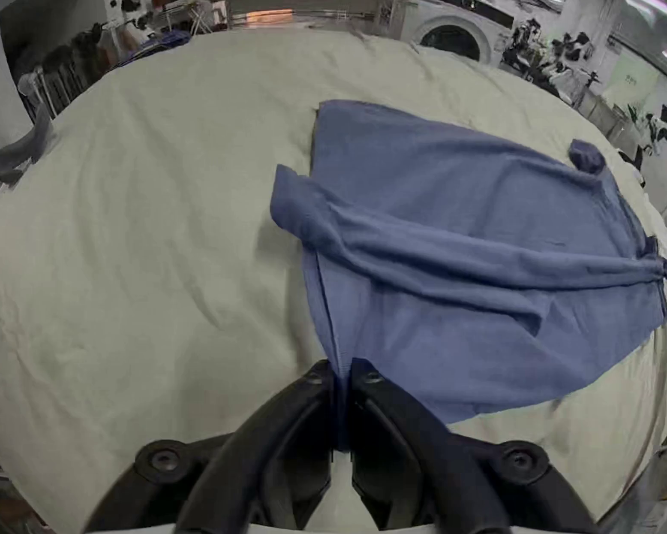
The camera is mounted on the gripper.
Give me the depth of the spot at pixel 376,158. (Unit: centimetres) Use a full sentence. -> The spot at pixel 376,158 lies at roughly 20.3 cm from the camera.
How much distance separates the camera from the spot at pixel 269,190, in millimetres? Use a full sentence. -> The distance from the camera to the spot at pixel 269,190 is 176 mm.
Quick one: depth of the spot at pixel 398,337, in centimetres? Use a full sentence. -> The spot at pixel 398,337 appears at a camera distance of 15.1 cm.
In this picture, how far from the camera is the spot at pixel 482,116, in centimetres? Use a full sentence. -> The spot at pixel 482,116 has a depth from the camera of 28.1 cm.
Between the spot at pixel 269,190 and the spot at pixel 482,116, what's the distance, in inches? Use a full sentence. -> The Euclidean distance from the spot at pixel 269,190 to the spot at pixel 482,116 measures 13.5 in.
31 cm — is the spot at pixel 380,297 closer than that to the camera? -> Yes
